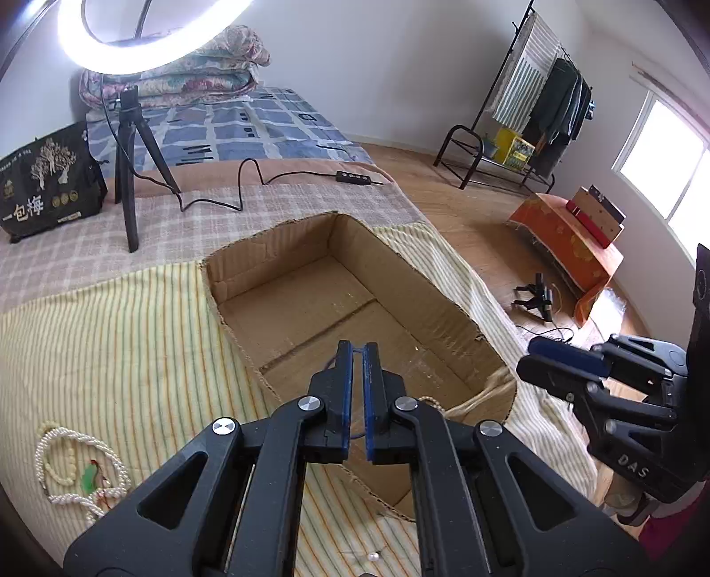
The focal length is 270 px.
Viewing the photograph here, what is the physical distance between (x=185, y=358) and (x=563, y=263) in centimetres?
164.1

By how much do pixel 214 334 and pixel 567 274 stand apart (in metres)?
1.624

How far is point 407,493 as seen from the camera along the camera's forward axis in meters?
0.173

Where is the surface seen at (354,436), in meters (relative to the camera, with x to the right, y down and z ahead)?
(-0.001, 0.131, 0.205)

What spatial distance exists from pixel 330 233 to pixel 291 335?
0.409 feet

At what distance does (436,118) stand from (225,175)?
6.153 ft

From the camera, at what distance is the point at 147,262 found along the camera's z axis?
24.4 cm

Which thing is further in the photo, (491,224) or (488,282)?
(491,224)

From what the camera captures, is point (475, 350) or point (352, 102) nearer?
point (475, 350)

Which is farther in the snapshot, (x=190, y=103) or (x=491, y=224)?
(x=491, y=224)

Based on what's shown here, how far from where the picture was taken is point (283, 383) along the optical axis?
21.0 centimetres

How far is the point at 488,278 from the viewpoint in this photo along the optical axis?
1.021 meters

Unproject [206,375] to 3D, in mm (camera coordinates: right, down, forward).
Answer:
(-126, 80, 196)

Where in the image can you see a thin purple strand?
[329,365]

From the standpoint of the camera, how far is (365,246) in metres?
0.291

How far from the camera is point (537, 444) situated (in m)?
0.225

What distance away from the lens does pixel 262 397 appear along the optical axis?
0.656 feet

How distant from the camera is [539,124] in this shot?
4.902ft
